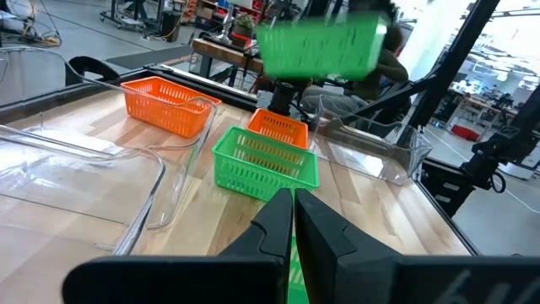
viewer distance to point [215, 44]: 1.855m
point [234, 163] distance from lens: 0.381m
measured depth of point [364, 175]: 0.620m
depth at point [261, 136]: 0.468m
